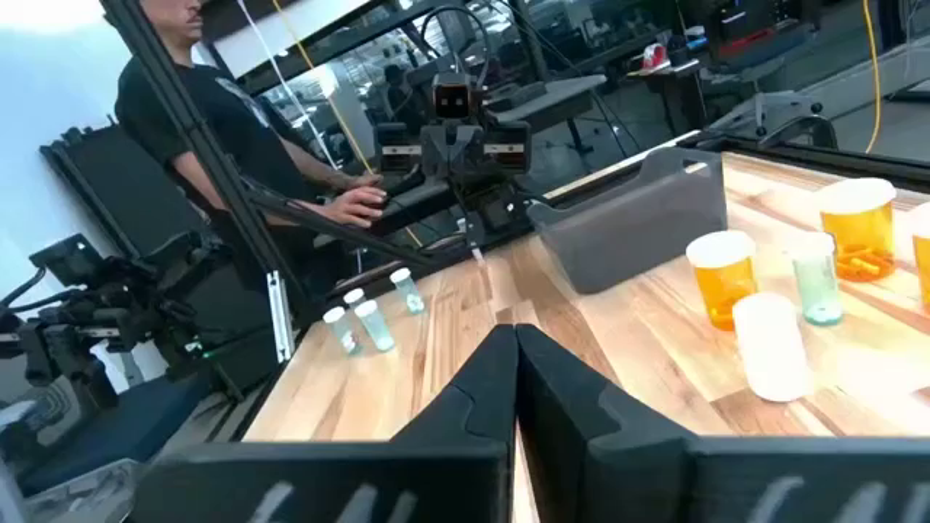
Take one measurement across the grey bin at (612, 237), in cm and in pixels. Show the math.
Real size ≈ 18.3 cm
Edges: (553, 253), (722, 180)
Size in the image = √((722 − 553)² + (253 − 180)²) = 184 px
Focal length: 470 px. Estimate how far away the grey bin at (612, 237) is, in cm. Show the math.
Distance = focal length × real size ÷ size in the image = 470 × 18.3 ÷ 184 = 46.7 cm
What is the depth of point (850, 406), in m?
0.26
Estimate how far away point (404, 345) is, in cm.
56.6
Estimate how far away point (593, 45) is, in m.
3.34
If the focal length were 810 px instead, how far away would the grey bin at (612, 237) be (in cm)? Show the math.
Distance = focal length × real size ÷ size in the image = 810 × 18.3 ÷ 184 = 80.6 cm
